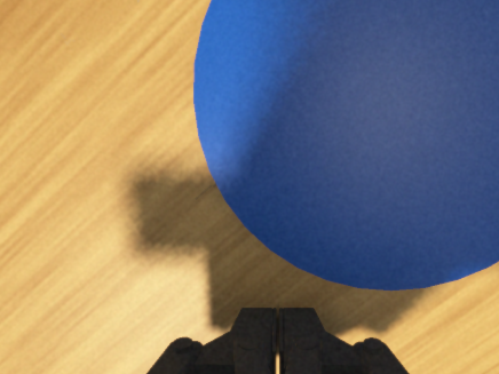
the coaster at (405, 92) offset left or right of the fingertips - right by 1 in
